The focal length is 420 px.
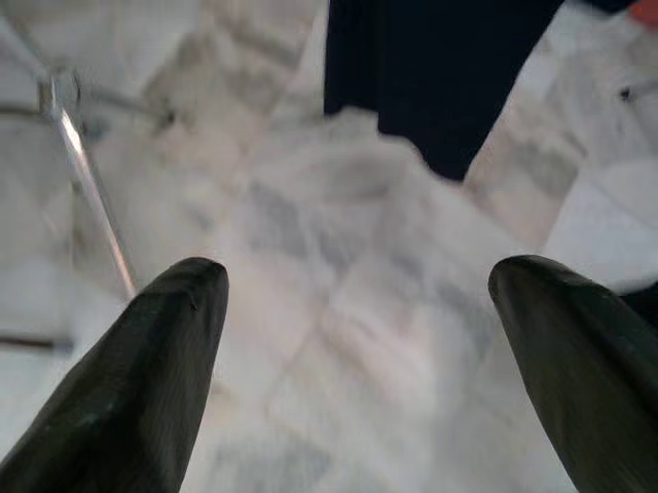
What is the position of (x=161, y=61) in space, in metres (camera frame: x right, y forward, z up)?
(-0.386, 0.937, 0.414)

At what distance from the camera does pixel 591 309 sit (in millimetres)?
69

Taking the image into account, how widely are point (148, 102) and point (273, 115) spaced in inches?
10.63

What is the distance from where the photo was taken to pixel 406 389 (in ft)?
2.214

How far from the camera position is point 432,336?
2.339 ft

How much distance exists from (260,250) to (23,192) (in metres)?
0.494

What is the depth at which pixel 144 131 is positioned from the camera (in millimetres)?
864

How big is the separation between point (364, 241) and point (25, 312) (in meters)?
0.620

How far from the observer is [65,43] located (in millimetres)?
948

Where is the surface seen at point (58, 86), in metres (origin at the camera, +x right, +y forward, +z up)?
(-0.353, 0.534, 0.203)

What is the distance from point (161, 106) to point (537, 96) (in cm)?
82.9

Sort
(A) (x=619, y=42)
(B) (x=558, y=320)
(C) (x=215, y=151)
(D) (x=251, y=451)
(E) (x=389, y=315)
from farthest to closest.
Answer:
(A) (x=619, y=42) → (C) (x=215, y=151) → (E) (x=389, y=315) → (D) (x=251, y=451) → (B) (x=558, y=320)

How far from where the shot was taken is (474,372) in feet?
2.262

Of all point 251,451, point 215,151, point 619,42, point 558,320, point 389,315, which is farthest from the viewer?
point 619,42

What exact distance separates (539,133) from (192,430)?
99.5cm

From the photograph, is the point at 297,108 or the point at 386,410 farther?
the point at 297,108

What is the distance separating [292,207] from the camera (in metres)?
0.814

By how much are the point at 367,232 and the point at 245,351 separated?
1.016 feet

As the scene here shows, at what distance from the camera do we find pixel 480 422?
656 mm

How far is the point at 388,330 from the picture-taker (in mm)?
715

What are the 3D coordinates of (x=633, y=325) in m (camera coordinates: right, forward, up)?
(0.046, 0.064, -0.012)

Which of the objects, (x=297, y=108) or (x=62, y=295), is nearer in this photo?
(x=62, y=295)

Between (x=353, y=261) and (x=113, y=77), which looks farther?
(x=113, y=77)
